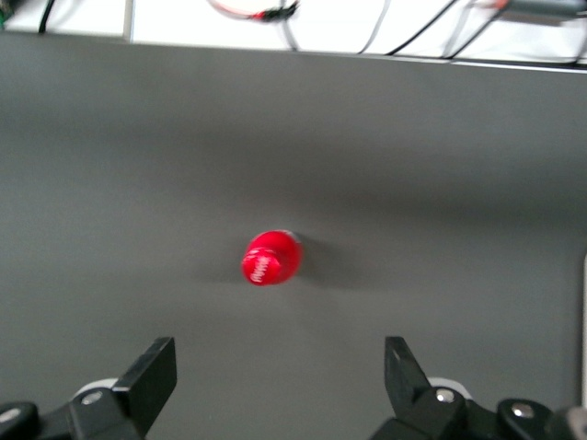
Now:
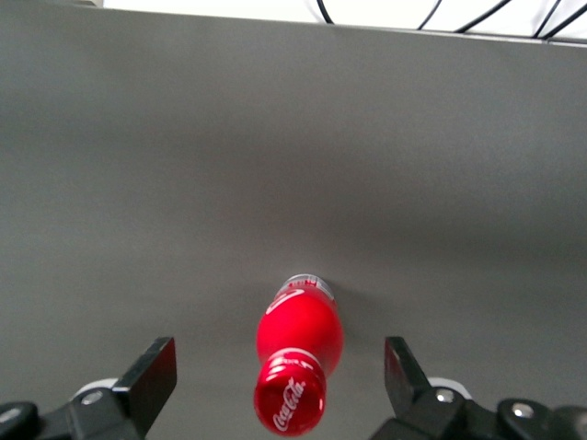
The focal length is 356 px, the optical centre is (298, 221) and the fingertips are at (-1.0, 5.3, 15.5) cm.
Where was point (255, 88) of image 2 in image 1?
[244, 98]
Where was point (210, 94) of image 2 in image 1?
[211, 102]
